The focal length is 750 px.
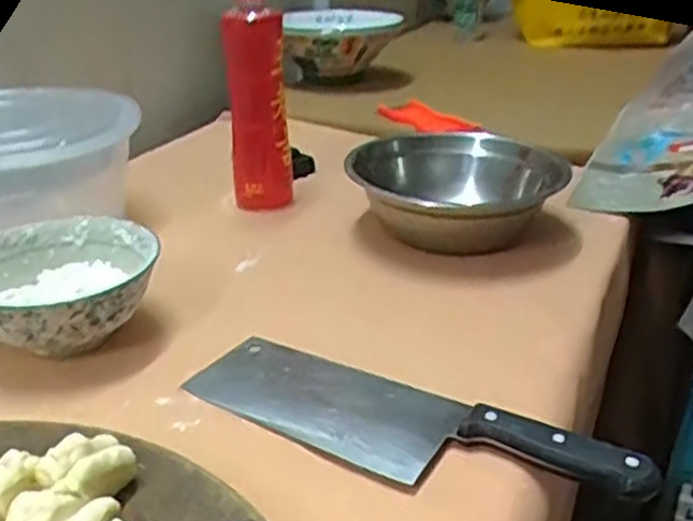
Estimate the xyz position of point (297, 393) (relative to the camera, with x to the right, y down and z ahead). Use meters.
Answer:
(-0.033, 0.088, 0.499)

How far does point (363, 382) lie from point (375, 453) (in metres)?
0.07

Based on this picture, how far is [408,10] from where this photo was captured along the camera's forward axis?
1.76 m

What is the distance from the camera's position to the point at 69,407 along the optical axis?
0.50 m

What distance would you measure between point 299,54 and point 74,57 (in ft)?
1.14

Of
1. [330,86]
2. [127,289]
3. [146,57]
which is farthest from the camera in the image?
[330,86]

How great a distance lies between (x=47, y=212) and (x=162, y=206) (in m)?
0.11

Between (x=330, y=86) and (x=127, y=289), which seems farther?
(x=330, y=86)

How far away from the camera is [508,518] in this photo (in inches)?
16.06

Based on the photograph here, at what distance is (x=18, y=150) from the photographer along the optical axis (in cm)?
68.8

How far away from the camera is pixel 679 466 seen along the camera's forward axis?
0.90 m

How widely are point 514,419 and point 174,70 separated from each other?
2.495 ft

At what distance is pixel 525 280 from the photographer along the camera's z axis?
25.15 inches

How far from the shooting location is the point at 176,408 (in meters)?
0.49

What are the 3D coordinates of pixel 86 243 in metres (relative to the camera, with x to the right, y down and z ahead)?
(-0.212, -0.014, 0.616)

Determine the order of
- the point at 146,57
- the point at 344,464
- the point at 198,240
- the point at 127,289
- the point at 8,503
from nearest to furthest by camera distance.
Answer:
the point at 8,503 → the point at 344,464 → the point at 127,289 → the point at 198,240 → the point at 146,57

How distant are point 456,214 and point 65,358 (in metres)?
0.33

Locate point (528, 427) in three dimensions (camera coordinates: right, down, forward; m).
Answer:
(0.107, 0.098, 0.446)

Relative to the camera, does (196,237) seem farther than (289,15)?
No

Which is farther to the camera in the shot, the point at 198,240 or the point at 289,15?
the point at 289,15

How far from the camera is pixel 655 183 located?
831mm

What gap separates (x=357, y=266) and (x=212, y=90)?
1.563 feet

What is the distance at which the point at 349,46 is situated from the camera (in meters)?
1.09
